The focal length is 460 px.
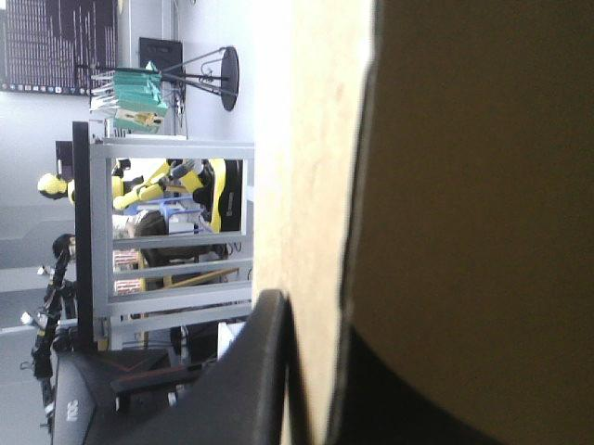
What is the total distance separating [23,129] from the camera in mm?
4854

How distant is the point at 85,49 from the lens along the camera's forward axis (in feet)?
16.608

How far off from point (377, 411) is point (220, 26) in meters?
3.992

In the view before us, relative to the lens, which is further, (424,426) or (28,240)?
(28,240)

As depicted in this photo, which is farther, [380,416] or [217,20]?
[217,20]

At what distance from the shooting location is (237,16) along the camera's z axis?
3.440 m

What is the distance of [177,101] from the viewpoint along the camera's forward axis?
175.78 inches

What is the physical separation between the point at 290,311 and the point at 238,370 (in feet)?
0.096

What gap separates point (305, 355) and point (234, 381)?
0.023 meters

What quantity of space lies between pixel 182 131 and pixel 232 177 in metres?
1.602

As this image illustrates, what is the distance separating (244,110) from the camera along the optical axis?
10.863ft

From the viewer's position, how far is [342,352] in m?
0.083

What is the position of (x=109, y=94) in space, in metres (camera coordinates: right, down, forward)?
(-1.320, -0.759, 3.315)

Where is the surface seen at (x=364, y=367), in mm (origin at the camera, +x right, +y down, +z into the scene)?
(12, 29, 79)

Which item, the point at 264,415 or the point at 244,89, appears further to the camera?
the point at 244,89

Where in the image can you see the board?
(316, 186)

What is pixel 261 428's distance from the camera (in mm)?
62

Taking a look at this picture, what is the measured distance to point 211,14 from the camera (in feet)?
12.850
